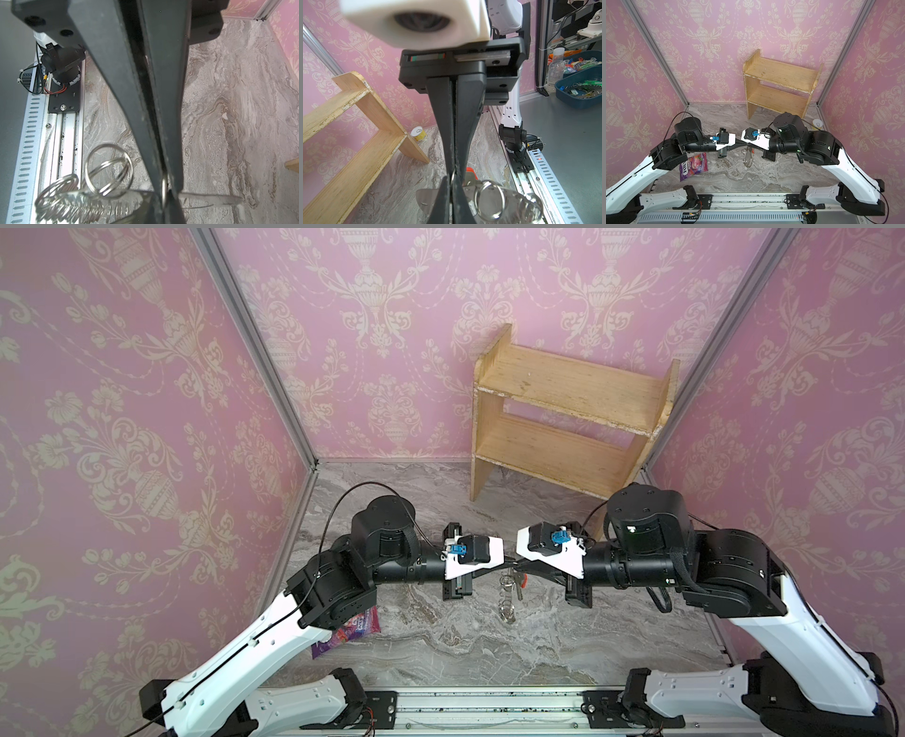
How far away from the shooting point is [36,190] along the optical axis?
0.467 meters

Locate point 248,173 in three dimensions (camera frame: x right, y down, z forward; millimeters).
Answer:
(258, 147, 552)

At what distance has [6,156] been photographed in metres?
0.481

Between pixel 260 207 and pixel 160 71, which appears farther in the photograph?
pixel 260 207

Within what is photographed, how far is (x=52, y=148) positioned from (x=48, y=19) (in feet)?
1.506

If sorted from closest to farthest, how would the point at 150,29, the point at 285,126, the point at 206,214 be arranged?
the point at 150,29, the point at 206,214, the point at 285,126

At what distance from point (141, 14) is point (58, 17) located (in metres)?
0.039

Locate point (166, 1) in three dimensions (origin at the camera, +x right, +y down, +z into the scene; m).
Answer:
(0.006, -0.039, 0.073)

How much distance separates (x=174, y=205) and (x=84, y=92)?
51.4cm

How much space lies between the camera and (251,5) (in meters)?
0.810

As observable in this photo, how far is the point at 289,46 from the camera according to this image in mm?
753

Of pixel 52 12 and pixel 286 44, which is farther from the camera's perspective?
pixel 286 44

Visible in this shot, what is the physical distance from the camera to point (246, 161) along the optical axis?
56.2 centimetres

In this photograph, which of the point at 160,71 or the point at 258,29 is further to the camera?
the point at 258,29

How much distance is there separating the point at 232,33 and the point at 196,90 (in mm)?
304

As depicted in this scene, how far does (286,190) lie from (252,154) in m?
0.112

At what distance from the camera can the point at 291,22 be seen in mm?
733

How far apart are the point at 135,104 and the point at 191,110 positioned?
0.527 meters

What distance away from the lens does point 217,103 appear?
0.618 meters

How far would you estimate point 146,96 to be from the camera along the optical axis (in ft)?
0.275

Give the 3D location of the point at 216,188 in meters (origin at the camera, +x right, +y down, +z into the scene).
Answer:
(0.165, 0.170, 0.526)

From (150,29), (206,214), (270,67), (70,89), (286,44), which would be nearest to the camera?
(150,29)

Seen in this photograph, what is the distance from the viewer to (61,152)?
1.647 ft
